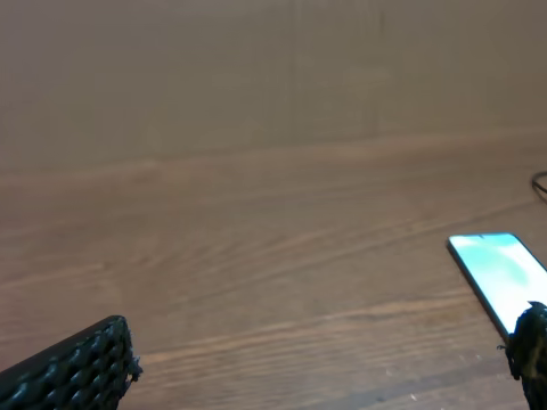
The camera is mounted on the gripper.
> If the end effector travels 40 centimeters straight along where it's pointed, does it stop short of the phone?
No.
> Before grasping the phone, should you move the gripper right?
Yes.
